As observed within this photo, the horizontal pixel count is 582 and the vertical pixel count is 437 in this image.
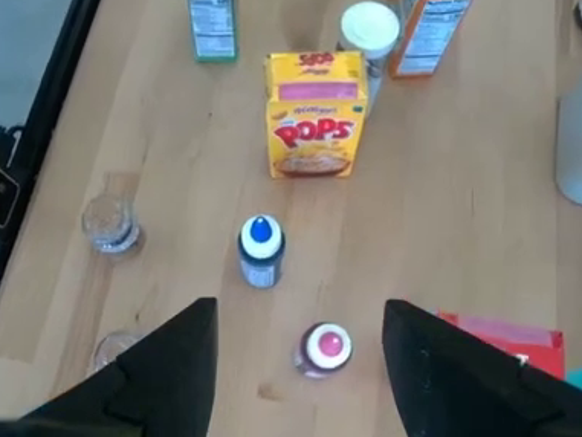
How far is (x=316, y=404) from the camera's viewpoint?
39.0cm

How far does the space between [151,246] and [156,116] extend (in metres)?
0.132

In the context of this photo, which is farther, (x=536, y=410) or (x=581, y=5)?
(x=581, y=5)

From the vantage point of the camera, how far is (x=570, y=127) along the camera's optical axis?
1.495 feet

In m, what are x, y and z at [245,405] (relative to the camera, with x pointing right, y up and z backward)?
(-0.037, -0.149, -0.387)

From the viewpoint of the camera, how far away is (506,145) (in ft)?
1.569

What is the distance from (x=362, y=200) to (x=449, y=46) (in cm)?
19.5

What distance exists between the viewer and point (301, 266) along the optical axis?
42.9 centimetres

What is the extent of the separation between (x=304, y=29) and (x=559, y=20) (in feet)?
0.862

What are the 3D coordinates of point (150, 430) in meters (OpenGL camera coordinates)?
(-0.017, -0.026, -0.058)

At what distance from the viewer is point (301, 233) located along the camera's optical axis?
44.0 centimetres

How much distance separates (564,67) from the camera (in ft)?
1.680

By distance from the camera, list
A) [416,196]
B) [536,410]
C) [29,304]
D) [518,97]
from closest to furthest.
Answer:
1. [536,410]
2. [29,304]
3. [416,196]
4. [518,97]

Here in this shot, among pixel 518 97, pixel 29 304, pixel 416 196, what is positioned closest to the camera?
pixel 29 304

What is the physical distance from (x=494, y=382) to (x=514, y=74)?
0.506 metres

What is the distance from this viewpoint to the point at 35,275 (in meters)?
0.415

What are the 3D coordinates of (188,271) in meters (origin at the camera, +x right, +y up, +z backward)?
(-0.089, -0.046, -0.423)

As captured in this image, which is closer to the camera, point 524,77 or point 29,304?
point 29,304

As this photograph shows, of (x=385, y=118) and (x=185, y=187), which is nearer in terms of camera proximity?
(x=185, y=187)

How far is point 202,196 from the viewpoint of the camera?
17.60 inches

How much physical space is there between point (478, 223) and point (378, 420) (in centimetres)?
19.3

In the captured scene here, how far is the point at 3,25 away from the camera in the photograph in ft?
4.995

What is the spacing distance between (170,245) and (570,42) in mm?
447
